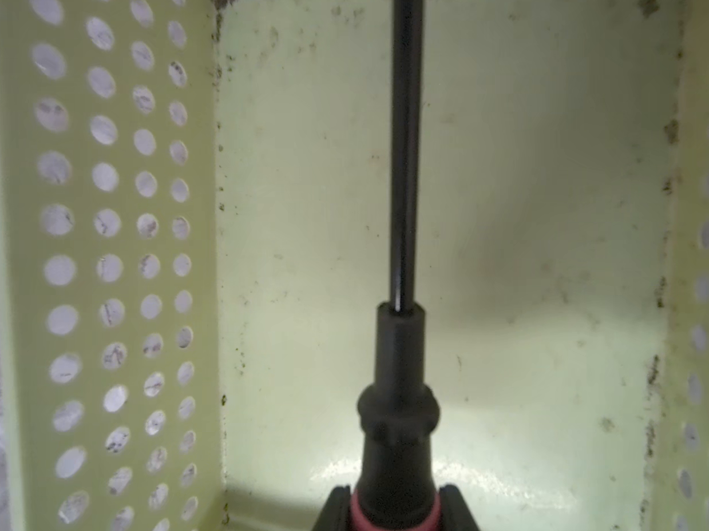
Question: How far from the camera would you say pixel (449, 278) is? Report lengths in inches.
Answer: 6.0

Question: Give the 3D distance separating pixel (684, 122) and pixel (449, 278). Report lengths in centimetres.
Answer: 9.4

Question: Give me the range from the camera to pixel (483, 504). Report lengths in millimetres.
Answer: 151

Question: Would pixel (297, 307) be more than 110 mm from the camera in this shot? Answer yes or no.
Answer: yes

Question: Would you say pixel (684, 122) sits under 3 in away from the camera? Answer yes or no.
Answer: no

